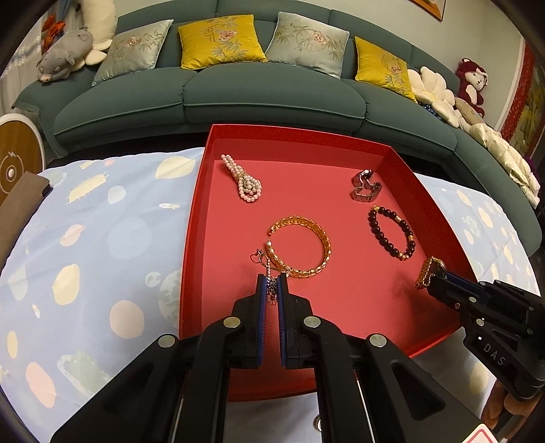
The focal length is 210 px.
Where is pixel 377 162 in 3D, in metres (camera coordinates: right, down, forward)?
(0.149, -0.096, 0.268)

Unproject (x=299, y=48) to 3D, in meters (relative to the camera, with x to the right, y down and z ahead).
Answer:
(0.130, -0.919, 0.774)

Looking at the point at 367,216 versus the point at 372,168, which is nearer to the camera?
the point at 367,216

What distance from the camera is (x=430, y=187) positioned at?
0.975 feet

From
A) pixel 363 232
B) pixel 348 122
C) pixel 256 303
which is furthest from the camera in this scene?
pixel 348 122

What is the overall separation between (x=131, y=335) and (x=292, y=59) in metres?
1.195

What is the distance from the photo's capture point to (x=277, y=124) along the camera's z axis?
2.367 ft

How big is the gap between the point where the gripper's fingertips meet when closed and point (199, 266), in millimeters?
54

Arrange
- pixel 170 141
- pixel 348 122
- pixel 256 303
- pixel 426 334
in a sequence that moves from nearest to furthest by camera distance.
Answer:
pixel 256 303 < pixel 426 334 < pixel 348 122 < pixel 170 141

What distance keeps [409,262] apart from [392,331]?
0.081 meters

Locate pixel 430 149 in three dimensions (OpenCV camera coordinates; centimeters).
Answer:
(80.3, -40.9, 80.1)

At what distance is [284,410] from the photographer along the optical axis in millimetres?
101

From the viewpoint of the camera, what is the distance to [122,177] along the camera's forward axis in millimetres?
209

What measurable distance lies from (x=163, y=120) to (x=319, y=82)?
625mm

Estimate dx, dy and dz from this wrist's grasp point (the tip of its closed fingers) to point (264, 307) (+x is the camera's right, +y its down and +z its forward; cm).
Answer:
(-0.4, 0.0, -4.0)

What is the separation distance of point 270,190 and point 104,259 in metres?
0.182

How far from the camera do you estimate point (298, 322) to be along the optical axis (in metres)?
0.080

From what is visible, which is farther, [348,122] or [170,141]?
[170,141]

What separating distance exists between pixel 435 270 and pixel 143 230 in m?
0.262

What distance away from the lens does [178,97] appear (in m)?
0.584

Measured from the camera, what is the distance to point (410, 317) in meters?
0.150

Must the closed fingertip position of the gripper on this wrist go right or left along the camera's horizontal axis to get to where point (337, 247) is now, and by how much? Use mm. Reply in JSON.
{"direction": "right", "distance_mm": 59}

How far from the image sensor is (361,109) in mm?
697

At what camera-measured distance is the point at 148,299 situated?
13.4cm

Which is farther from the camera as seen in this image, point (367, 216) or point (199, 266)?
point (367, 216)

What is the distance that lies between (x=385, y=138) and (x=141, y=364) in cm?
101.1

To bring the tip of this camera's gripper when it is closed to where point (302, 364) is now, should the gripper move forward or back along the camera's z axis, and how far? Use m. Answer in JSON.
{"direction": "back", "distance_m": 0.067}
